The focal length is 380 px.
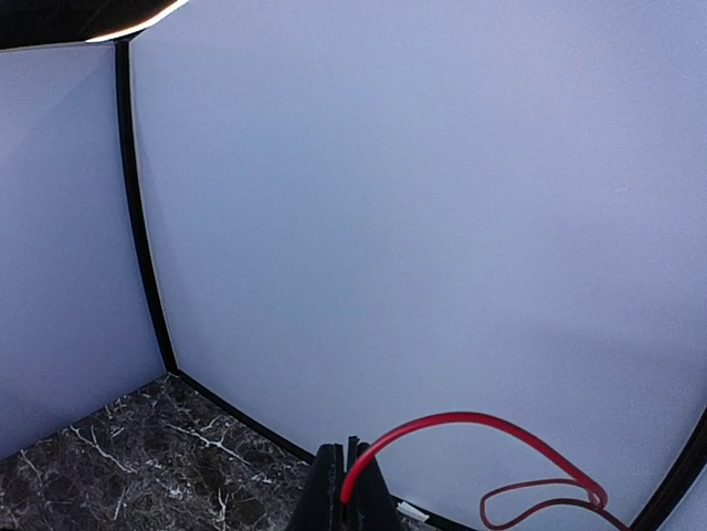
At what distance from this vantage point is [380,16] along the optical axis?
39.6cm

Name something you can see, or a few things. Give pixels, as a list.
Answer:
- grip [464, 418]

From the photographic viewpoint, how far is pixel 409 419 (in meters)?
0.562

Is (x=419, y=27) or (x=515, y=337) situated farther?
(x=515, y=337)

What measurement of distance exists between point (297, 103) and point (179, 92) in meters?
0.340

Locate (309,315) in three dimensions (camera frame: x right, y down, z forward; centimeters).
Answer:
(-5.5, 8.2, 62.4)

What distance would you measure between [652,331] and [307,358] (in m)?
0.539

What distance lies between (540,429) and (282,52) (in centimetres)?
64.7

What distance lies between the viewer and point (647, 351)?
1.054 feet

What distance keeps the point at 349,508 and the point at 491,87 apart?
40.5 cm

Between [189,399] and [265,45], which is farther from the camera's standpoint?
[189,399]

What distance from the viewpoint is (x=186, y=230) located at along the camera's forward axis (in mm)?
790

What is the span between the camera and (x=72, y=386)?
0.810 metres

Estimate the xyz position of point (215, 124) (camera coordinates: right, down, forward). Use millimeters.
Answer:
(-231, -258, 632)

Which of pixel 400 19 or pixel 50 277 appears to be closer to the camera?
pixel 400 19

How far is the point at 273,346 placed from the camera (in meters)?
0.714

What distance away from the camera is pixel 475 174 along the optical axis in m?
0.397

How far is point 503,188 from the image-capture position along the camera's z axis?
0.382 metres
